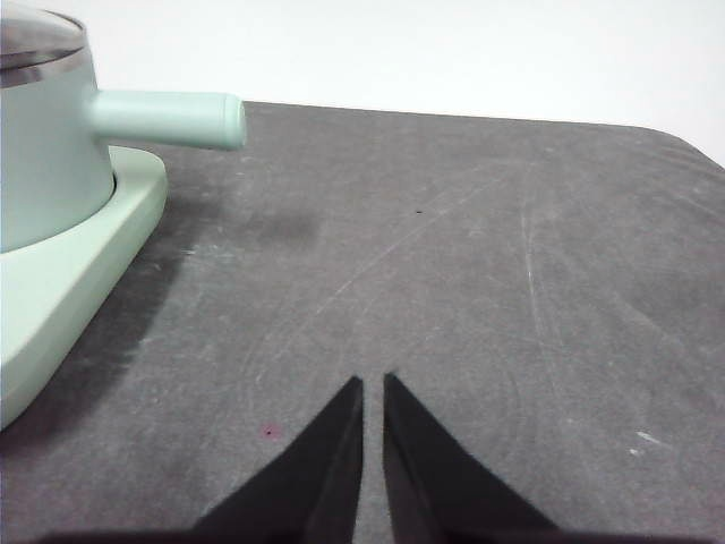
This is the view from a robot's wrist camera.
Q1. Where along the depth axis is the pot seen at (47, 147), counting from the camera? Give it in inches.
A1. 10.2in

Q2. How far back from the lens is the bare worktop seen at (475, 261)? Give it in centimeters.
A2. 39.8cm

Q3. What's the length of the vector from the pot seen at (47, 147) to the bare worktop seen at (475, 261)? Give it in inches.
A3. 11.3in

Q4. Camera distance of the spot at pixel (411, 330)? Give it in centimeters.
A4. 32.5cm

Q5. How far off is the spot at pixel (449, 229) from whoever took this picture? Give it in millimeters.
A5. 440mm

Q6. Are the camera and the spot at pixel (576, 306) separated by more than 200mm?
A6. yes

